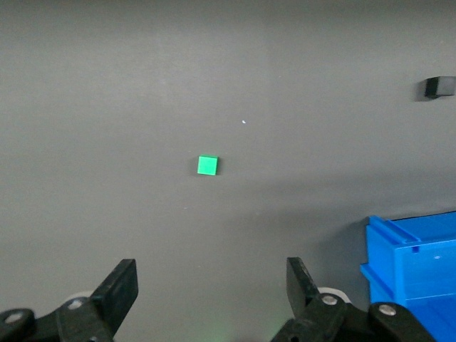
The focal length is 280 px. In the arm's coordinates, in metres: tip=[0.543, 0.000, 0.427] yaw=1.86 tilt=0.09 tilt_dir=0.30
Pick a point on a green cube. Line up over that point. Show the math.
Green cube: pixel (208, 162)
Spot straight below the gripper: (225, 167)
Offset right in the picture ≈ -0.034 m
Offset up in the picture ≈ 0.015 m
Picture right, in the arm's axes = (cos(yaw), sin(yaw)) = (cos(1.86), sin(1.86)) = (-0.285, 0.958)
Picture up, in the arm's axes = (-sin(yaw), cos(yaw)) = (-0.958, -0.285)
Move = offset right · picture right + offset up · picture up = -0.034 · (-0.285, 0.958) + 0.015 · (-0.958, -0.285) = (-0.005, -0.037) m
New position = tip + move = (0.543, 0.000) + (-0.005, -0.037) = (0.538, -0.037) m
Distance to move = √((-0.005)² + (-0.037)²) = 0.037 m
Lined up before the move (within 0.02 m)? 0.037 ≥ 0.02, so no
